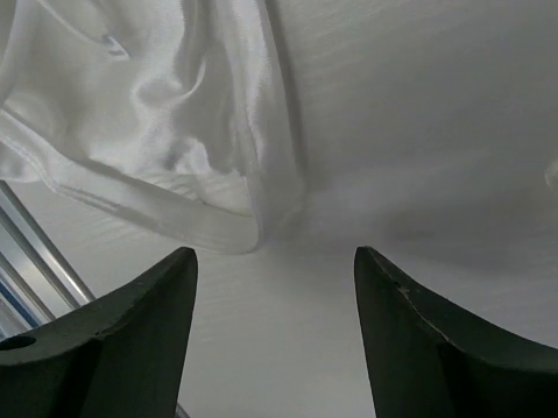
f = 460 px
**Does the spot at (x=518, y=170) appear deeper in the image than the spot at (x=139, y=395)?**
yes

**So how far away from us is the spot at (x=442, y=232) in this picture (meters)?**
0.144

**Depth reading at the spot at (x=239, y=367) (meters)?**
0.229

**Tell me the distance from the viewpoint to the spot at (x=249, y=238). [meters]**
0.176

